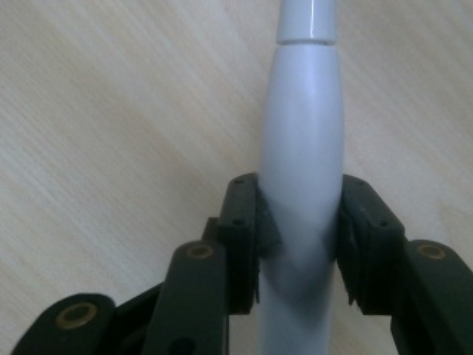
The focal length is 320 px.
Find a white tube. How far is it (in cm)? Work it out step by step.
Position in the image: (302, 139)
Edges: (259, 177), (340, 177)
Size in pixels = 340 - 259 = 81 px
True size: about 2.2 cm
Distance from the camera = focal length * true size / size in pixels = 320 * 2.2 / 81 = 8.7 cm
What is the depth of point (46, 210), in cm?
13.3
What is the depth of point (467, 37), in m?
0.136
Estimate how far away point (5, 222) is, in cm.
13.2
